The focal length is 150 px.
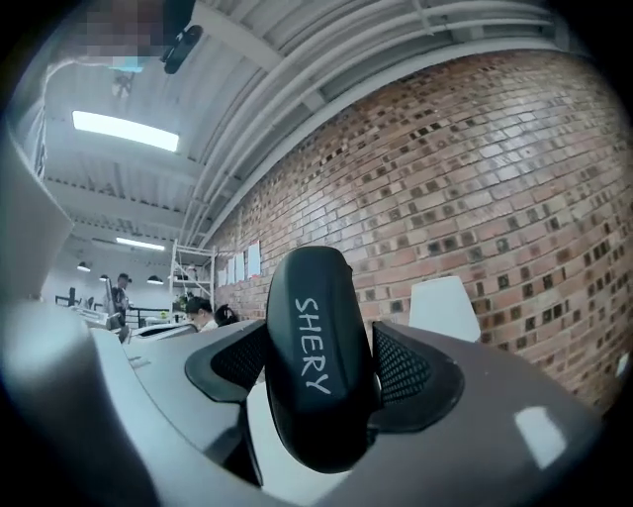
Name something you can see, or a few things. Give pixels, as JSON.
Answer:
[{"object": "black glasses case", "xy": [317, 355]}]

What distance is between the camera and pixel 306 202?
0.929 m

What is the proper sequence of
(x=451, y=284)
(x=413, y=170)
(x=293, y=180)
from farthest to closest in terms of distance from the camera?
(x=293, y=180) > (x=413, y=170) > (x=451, y=284)

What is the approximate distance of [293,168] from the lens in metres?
1.098

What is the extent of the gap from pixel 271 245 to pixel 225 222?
141.0cm

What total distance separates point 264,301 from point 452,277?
109.9cm

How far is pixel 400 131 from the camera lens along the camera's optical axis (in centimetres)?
58.9

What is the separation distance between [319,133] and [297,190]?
0.507 meters

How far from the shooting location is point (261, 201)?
132.8 cm

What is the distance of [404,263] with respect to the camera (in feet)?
1.729

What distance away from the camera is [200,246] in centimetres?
321.2

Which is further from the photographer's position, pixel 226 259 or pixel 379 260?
pixel 226 259

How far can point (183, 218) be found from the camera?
2524mm

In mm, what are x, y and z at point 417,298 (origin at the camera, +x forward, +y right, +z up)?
(379, 292, -141)

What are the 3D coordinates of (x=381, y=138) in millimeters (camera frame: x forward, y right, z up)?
(654, 338, 600)

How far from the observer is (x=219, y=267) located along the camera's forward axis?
1.851 meters

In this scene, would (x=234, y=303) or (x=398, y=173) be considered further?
(x=234, y=303)

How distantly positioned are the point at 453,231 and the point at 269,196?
1293 millimetres
